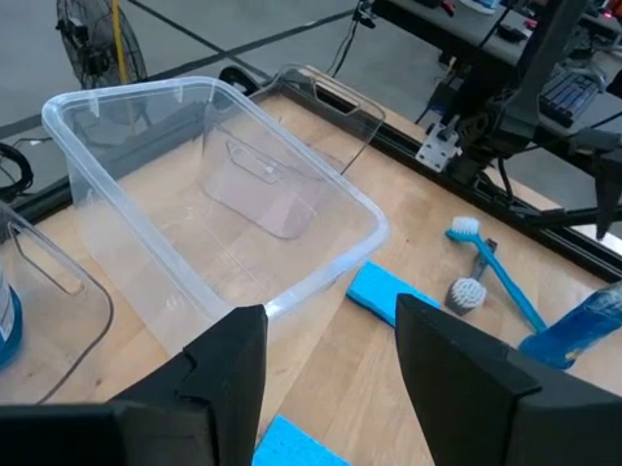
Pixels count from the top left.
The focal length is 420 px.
Q: I want to know how far pixel [158, 192] is from pixel [166, 33]. Measure in cm. Return JSON.
A: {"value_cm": 267.5}
Q: In this picture, how far from the camera is pixel [318, 170]? Measure in cm. Return JSON.
A: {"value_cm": 38.7}
Q: Need depth of pixel [166, 33] from the camera. Measure in cm. Return JSON.
A: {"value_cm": 271.6}
